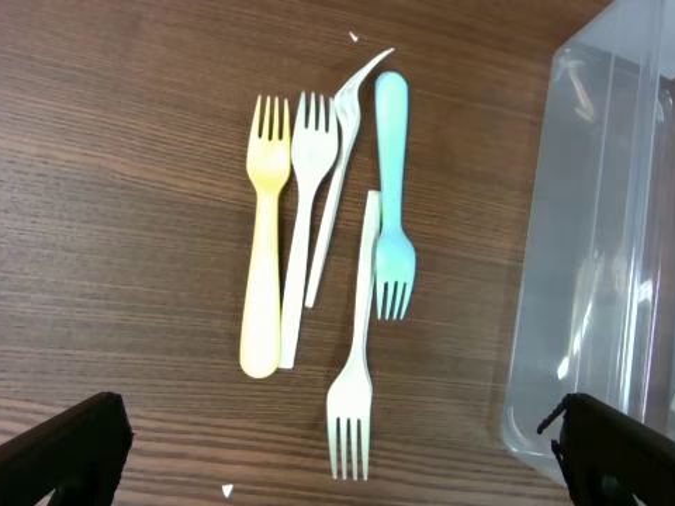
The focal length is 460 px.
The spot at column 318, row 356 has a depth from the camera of 26.6 centimetres.
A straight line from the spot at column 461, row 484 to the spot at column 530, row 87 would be 27.4 centimetres long.
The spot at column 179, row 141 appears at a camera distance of 26.2 centimetres.
